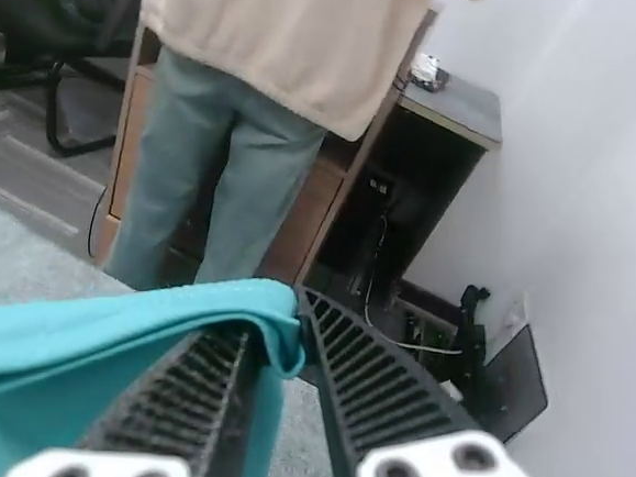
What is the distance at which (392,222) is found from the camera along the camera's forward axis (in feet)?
5.043

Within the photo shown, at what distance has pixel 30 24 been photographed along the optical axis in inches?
57.67

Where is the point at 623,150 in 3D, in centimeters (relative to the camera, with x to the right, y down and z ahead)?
(79.6, -23.1, 129.9)

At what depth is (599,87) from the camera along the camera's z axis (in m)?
1.299

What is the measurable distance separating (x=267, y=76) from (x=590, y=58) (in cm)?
97.8

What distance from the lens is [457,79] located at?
1495 millimetres

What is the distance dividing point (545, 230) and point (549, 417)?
0.580 meters

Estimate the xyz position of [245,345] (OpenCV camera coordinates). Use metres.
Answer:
(-0.016, 0.024, 0.110)

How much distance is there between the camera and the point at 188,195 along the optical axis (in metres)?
0.937

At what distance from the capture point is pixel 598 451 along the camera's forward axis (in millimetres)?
912

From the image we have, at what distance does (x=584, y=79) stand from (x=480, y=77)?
27.1 cm

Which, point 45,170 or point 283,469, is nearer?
point 283,469

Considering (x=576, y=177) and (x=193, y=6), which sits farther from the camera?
(x=576, y=177)

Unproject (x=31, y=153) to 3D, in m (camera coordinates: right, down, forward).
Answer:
(-0.904, -0.269, 1.583)

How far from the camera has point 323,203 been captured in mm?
1036

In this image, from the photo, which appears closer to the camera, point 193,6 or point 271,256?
point 193,6

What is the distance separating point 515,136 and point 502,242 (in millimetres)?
320

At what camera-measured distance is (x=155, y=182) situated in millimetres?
906

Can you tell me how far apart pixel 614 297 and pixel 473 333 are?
20.77 inches

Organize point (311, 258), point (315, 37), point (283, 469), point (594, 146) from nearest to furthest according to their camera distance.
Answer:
point (283, 469), point (315, 37), point (311, 258), point (594, 146)

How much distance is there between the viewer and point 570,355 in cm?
112.6

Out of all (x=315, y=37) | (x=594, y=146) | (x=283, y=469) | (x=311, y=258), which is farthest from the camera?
(x=594, y=146)

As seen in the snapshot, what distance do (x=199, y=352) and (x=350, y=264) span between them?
5.018 feet
